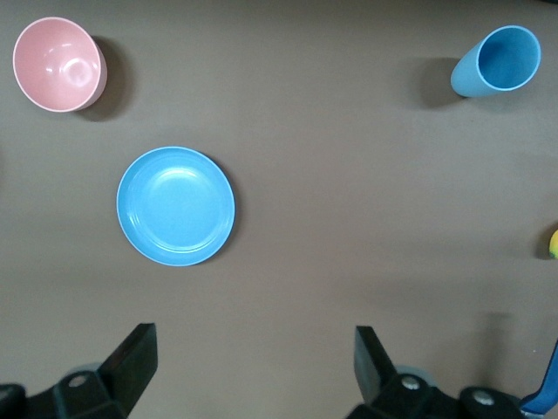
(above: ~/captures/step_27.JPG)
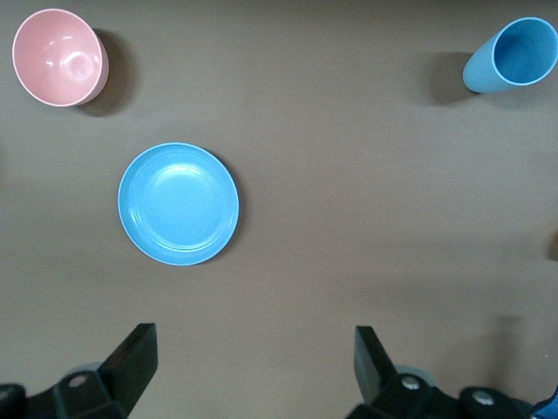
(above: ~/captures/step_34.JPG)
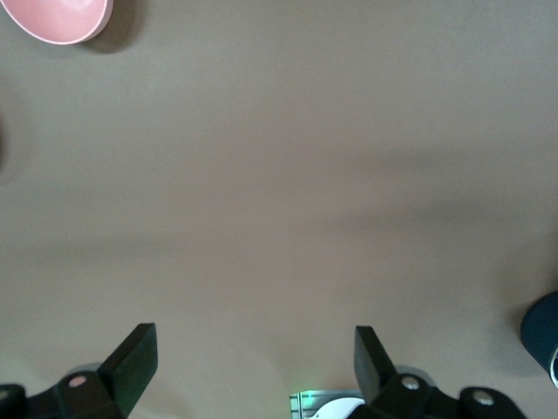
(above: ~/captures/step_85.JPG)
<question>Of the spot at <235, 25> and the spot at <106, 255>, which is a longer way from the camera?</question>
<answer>The spot at <106, 255>, it's more distant.</answer>
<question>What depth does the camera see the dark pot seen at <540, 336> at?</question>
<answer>Estimated at 54.5 cm.</answer>
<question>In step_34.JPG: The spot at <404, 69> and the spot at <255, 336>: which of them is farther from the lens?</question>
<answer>The spot at <255, 336> is the more distant one.</answer>
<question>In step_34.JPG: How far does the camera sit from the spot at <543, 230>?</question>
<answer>The spot at <543, 230> sits about 52.9 cm away.</answer>
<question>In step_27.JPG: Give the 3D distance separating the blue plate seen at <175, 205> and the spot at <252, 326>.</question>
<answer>Approximately 25.0 cm.</answer>
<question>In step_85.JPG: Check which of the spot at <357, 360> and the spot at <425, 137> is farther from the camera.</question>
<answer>The spot at <425, 137> lies farther out.</answer>
